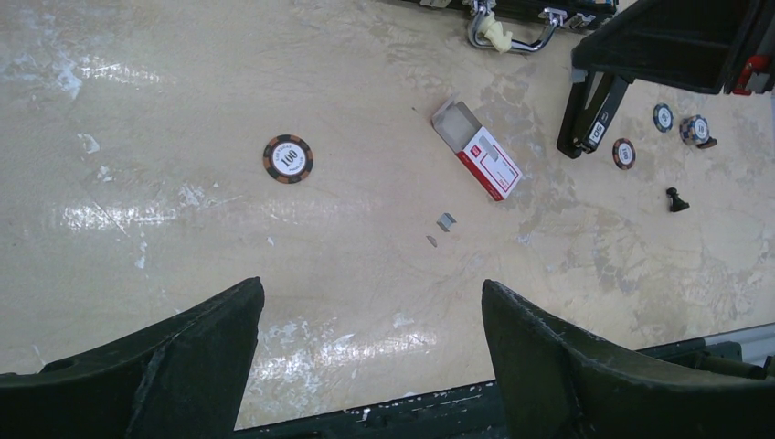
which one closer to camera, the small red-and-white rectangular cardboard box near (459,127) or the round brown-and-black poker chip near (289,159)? The round brown-and-black poker chip
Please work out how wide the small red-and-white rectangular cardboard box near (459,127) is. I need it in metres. 0.042 metres
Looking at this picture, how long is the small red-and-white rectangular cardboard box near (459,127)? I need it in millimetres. 108 millimetres
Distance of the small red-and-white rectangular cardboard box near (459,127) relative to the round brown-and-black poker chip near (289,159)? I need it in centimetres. 16.9 centimetres
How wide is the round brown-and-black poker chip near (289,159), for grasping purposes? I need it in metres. 0.039 metres
